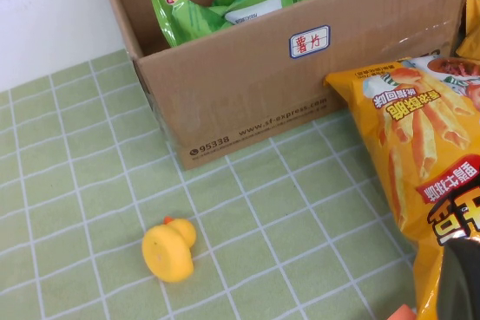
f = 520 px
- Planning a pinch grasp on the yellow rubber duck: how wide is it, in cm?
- Around 4.0 centimeters
